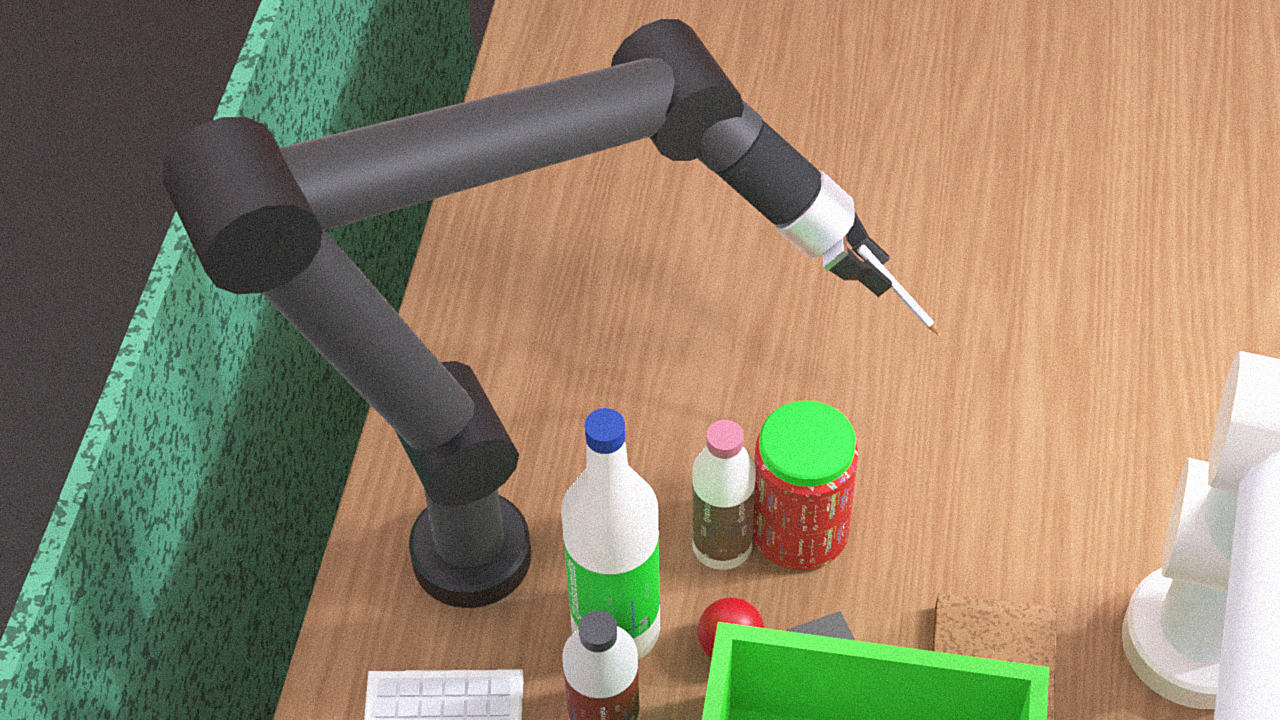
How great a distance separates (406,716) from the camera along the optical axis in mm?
1675

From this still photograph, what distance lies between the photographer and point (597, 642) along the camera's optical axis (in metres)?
1.56

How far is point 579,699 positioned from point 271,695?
80.2 centimetres

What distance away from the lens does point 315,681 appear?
1.71 metres

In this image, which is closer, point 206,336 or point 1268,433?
point 1268,433

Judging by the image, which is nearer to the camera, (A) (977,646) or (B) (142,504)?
(A) (977,646)

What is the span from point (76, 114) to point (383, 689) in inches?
78.16

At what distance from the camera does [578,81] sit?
5.087ft

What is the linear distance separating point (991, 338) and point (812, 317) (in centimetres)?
17.0

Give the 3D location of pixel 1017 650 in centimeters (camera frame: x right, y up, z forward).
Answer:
(31.5, -24.2, 169.0)

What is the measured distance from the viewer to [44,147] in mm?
3357

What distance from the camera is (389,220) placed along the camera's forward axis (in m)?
2.58

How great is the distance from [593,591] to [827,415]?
0.813ft

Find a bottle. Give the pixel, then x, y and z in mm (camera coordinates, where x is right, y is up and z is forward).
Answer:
(723, 498), at (69, -115, 1681)

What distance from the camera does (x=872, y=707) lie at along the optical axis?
1646 millimetres

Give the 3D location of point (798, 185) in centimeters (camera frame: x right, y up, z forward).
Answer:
(13.1, 14.5, 167.7)

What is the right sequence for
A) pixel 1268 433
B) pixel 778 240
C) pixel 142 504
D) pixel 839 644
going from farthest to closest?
pixel 778 240 → pixel 142 504 → pixel 839 644 → pixel 1268 433

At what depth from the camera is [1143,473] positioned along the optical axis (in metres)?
1.82
